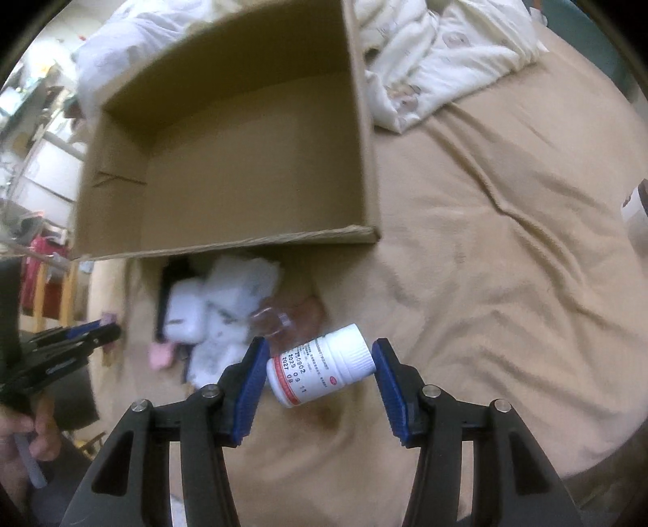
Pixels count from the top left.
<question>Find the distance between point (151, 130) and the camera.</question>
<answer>22.7 centimeters</answer>
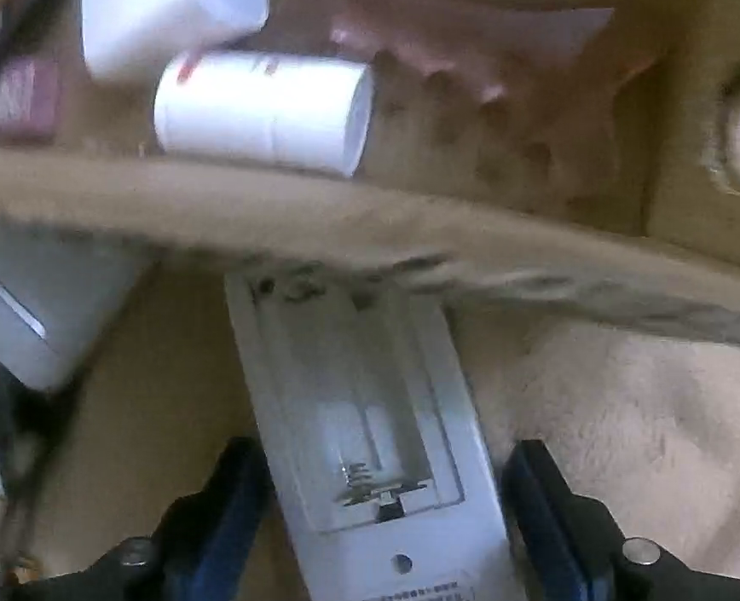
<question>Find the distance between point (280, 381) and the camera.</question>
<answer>10.5 centimeters</answer>
